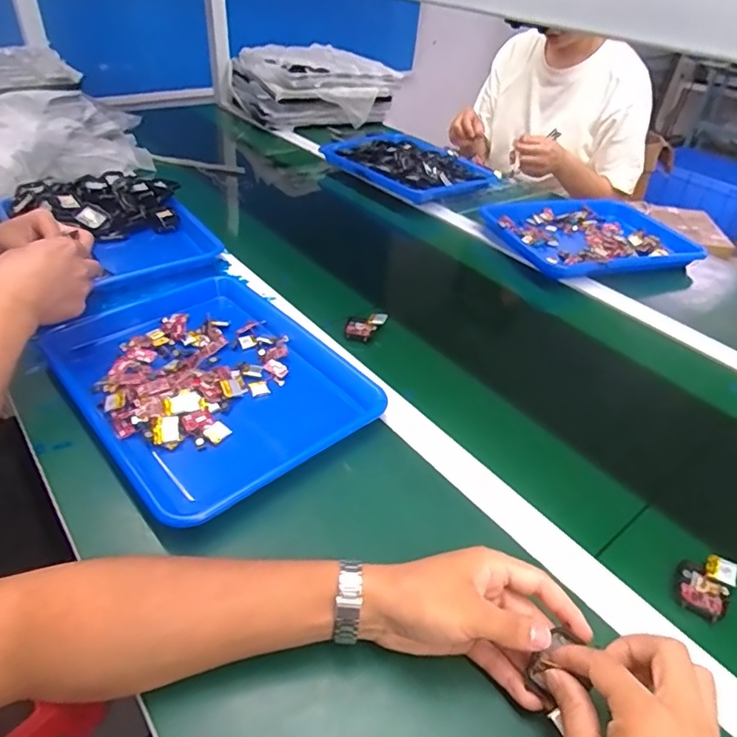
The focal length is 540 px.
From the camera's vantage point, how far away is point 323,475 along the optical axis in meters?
0.50

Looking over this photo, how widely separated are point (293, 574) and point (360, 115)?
4.070 ft

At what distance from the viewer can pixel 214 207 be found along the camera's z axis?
3.740 feet

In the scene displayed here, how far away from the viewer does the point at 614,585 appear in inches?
17.05

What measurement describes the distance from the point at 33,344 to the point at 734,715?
695mm

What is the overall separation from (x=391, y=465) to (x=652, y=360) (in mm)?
430

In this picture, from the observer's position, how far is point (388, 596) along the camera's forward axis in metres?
0.35

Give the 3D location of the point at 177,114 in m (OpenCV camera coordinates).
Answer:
(-0.452, -0.602, 1.271)

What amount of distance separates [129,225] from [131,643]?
65.0cm

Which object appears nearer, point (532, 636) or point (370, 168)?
point (532, 636)

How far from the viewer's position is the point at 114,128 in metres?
0.98

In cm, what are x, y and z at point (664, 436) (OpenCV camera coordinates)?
(79.5, 18.2, 143.8)

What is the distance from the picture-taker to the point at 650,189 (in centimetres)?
242.8

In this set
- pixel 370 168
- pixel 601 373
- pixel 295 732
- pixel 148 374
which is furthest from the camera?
pixel 601 373

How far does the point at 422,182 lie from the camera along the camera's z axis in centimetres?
101.7

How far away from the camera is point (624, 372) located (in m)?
1.45

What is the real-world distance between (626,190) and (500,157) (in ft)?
1.01

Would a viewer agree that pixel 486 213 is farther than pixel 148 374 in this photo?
Yes

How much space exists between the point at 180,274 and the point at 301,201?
2.581ft

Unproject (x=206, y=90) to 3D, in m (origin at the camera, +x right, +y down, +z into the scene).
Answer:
(-0.550, -0.942, 1.818)

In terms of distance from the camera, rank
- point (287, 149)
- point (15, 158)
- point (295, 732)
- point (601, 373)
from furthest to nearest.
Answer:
point (601, 373), point (287, 149), point (15, 158), point (295, 732)

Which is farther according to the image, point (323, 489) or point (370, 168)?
point (370, 168)

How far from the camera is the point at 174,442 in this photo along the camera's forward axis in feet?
1.66
